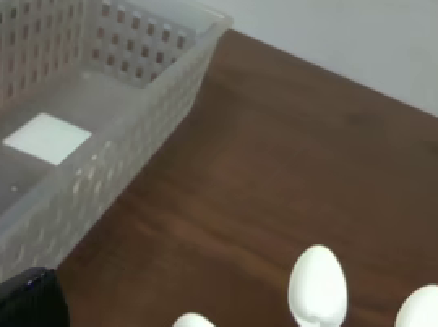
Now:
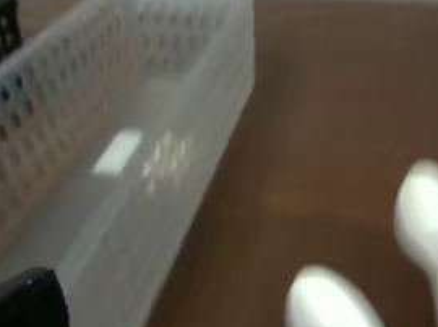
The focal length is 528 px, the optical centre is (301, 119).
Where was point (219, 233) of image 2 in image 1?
[117, 247]
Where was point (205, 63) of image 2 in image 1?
[165, 82]
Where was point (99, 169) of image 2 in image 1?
[11, 143]
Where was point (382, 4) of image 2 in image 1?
[326, 76]
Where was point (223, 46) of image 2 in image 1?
[184, 69]
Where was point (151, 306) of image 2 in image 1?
hidden
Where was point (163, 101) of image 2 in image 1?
[96, 95]
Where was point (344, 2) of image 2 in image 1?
[294, 62]
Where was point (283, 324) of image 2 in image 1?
out of view
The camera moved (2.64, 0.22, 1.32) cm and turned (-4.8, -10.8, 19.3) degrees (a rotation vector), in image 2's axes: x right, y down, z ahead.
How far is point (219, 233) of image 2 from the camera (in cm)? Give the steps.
Same point in image 1: (117, 247)
Lens distortion: small
With the camera's turn undone = (117, 247) rotated by (4.8, 10.8, -19.3) degrees = (265, 232)
Disparity in x = 265 - 219 = 46 px
Pixels from centre = 265 - 301 = -36 px
Depth = (focal length × move right - pixels from centre × move ahead) / disparity = (528 × 2.64 - (-36) × 1.32) / 46 = (1393.92 - (-47.52)) / 46 = 1441.44 / 46 = 31.3 cm
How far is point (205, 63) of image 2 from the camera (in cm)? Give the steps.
Same point in image 1: (165, 82)
Lens distortion: small
With the camera's turn undone = (165, 82) rotated by (4.8, 10.8, -19.3) degrees = (253, 69)
Disparity in x = 253 - 205 = 48 px
Pixels from centre = 253 - 301 = -48 px
Depth = (focal length × move right - pixels from centre × move ahead) / disparity = (528 × 2.64 - (-48) × 1.32) / 48 = (1393.92 - (-63.36)) / 48 = 1457.28 / 48 = 30.4 cm
